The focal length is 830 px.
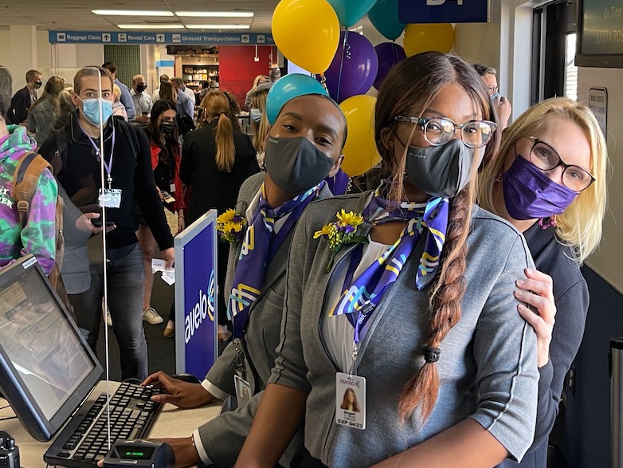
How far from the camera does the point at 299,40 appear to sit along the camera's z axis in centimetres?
371

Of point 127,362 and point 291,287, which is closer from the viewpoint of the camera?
point 291,287

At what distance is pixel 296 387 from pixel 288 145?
0.71 m

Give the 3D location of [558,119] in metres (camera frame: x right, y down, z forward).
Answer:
(0.59, -0.27, 1.94)

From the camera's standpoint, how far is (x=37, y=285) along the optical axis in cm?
163

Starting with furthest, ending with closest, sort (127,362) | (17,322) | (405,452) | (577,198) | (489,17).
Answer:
(489,17) → (127,362) → (577,198) → (17,322) → (405,452)

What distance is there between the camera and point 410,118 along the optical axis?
1278 millimetres

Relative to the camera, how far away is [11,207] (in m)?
1.59

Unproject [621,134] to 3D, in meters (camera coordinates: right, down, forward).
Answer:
(1.04, -0.33, 2.74)

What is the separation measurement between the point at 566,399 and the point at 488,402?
233cm

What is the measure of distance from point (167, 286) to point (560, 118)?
4.80 m

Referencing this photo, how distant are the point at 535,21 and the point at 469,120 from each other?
3.76 metres

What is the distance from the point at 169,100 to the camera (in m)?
8.44

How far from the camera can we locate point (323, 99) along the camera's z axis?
208 cm

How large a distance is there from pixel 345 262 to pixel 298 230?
0.49ft

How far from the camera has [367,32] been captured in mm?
9997

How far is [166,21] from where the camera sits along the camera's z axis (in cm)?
1594

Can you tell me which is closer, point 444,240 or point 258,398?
point 444,240

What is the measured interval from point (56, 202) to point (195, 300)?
1.78ft

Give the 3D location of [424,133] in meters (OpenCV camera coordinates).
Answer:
(0.17, -0.16, 1.27)

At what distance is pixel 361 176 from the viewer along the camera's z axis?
367 centimetres

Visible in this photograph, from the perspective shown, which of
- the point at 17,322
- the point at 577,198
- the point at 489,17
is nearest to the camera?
the point at 17,322

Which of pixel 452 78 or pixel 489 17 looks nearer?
pixel 452 78
